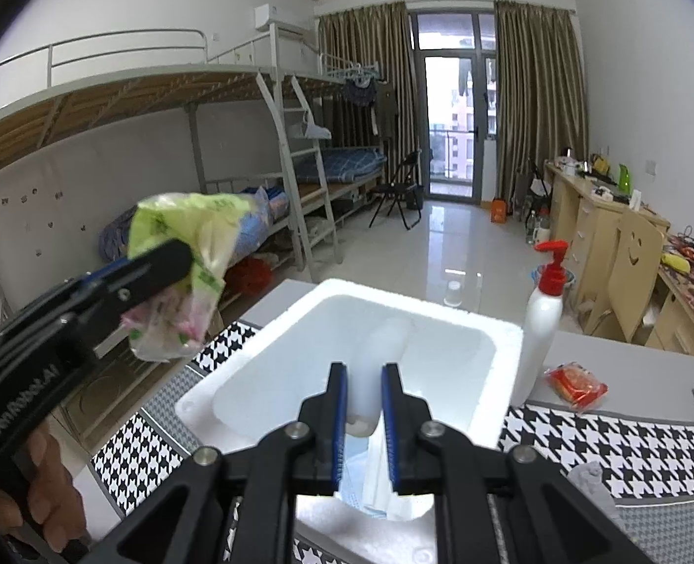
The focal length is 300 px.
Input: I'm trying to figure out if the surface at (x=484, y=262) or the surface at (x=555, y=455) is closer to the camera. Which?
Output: The surface at (x=555, y=455)
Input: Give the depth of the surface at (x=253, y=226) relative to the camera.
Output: 148.8 cm
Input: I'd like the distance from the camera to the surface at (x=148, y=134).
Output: 174.9 cm
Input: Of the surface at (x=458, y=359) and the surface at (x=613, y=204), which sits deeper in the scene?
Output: The surface at (x=613, y=204)
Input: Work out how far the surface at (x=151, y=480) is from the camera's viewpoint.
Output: 23.9 cm
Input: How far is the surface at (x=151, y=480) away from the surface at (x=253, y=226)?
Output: 137.4 cm
